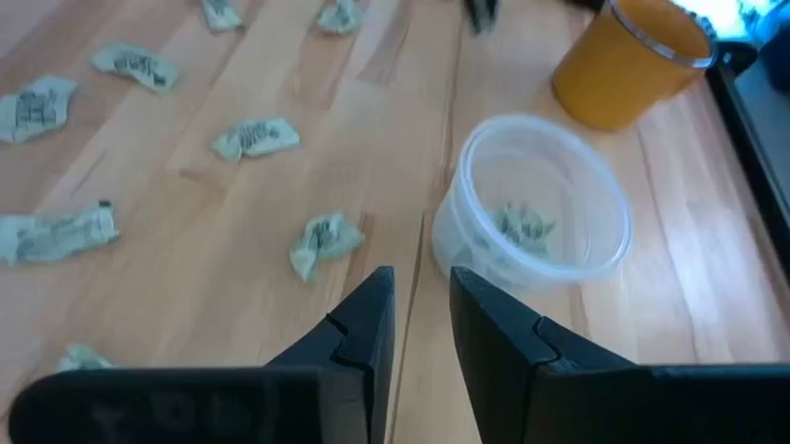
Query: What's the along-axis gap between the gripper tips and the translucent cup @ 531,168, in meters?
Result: 0.169 m.
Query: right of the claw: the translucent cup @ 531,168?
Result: Yes.
